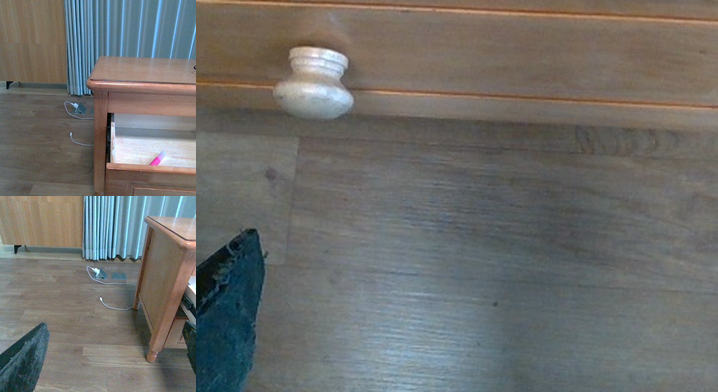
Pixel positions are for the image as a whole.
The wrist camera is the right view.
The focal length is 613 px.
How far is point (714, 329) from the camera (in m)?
0.479
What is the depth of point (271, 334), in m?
0.488
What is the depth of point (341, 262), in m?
0.504
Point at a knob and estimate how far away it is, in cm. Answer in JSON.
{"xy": [315, 81], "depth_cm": 18.8}
